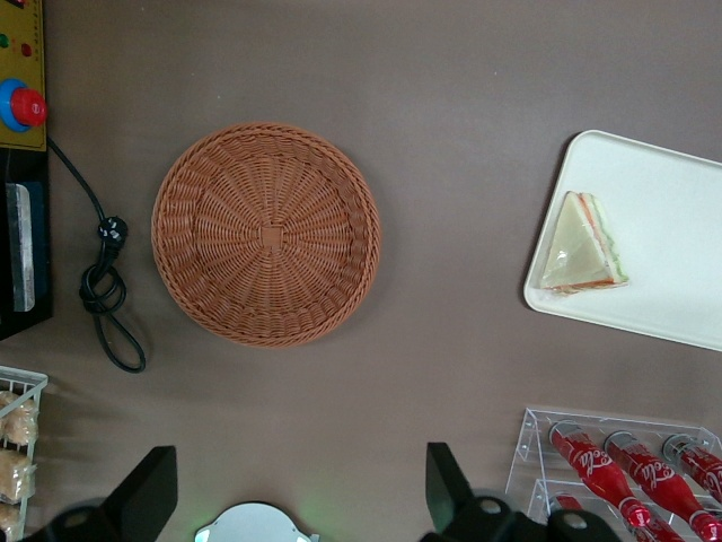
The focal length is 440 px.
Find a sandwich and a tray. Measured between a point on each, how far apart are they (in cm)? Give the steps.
Sandwich: pixel (582, 260), depth ~ 62.4 cm
Tray: pixel (660, 194), depth ~ 62.8 cm
Difference in the image plane ~ 14.9 cm
Depth difference = 62.8 - 62.4 = 0.4 cm
Total distance = sqrt(difference in the image plane**2 + depth difference**2) = sqrt(14.9**2 + 0.4**2) = 14.9 cm
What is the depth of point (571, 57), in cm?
58.4
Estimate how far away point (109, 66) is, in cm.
56.3
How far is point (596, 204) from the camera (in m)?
0.63
